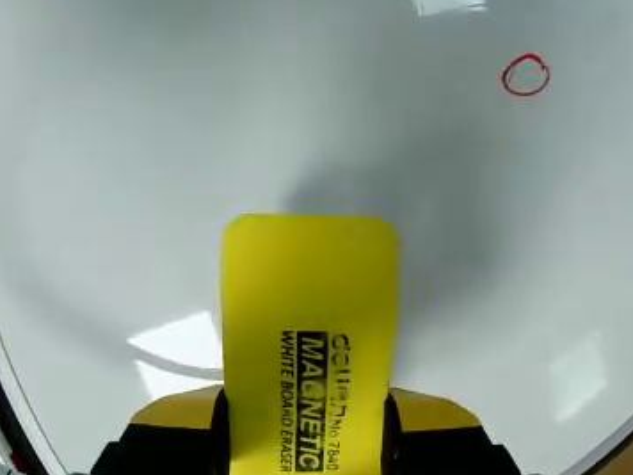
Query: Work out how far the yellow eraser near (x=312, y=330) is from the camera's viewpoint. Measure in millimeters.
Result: 92
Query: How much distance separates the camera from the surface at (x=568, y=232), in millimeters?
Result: 177
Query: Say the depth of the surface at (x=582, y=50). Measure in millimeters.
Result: 180
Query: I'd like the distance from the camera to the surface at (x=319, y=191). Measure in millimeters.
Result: 169
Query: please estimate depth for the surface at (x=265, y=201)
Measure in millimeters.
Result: 167
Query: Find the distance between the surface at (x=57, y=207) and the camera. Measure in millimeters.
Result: 161
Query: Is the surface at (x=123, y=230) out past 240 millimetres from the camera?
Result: Nope.
